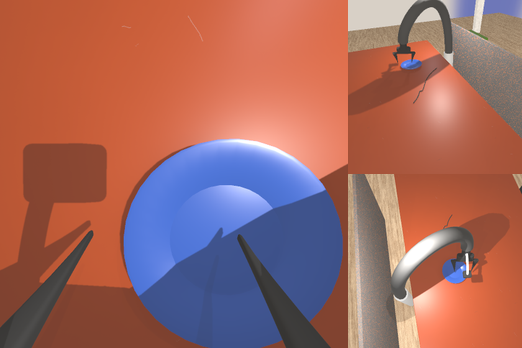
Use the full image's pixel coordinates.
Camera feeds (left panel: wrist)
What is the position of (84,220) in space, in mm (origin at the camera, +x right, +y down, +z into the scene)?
(-85, 44, 158)

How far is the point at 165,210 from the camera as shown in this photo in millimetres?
145

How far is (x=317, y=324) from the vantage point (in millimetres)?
151

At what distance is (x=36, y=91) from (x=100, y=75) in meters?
0.06

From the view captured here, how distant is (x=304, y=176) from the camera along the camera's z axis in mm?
132

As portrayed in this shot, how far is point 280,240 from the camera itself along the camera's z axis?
5.73 inches

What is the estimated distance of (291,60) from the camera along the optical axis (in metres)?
0.14

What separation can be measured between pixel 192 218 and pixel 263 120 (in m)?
0.11

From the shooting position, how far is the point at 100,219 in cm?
15.8

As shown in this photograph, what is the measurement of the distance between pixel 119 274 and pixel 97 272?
2.1 cm

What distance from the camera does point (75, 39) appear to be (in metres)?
0.15

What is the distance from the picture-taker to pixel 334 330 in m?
0.15

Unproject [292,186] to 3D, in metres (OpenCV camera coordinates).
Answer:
(0.095, 0.010, 0.135)

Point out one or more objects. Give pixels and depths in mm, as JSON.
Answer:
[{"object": "plate", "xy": [205, 252], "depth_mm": 149}]

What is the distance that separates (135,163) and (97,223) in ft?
0.22
